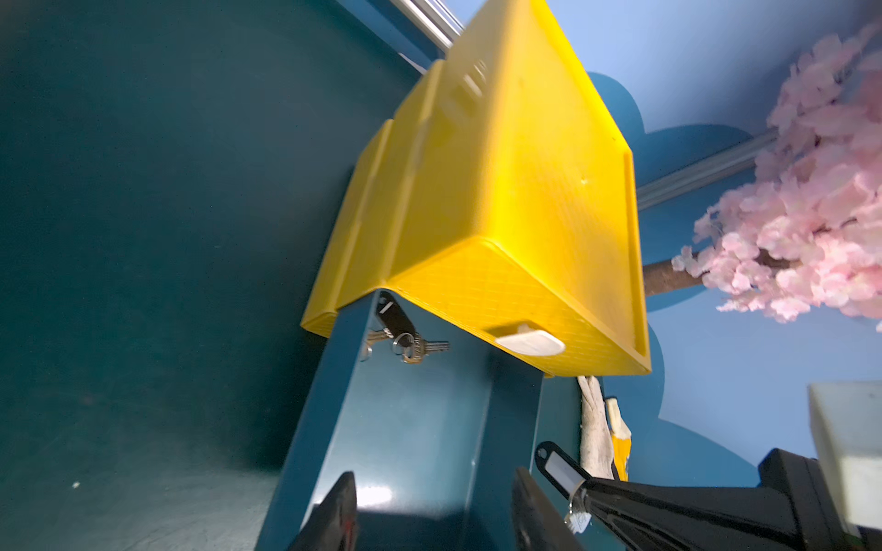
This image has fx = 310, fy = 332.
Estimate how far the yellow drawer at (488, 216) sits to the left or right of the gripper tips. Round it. Roughly 2 cm to the right.
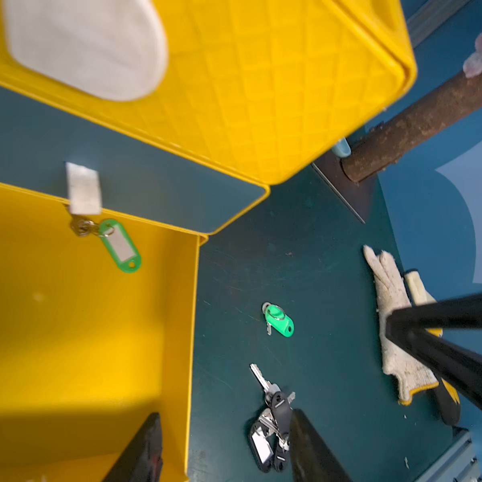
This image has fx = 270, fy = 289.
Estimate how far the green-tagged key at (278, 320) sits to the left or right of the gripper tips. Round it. Roughly 6 cm to the right.
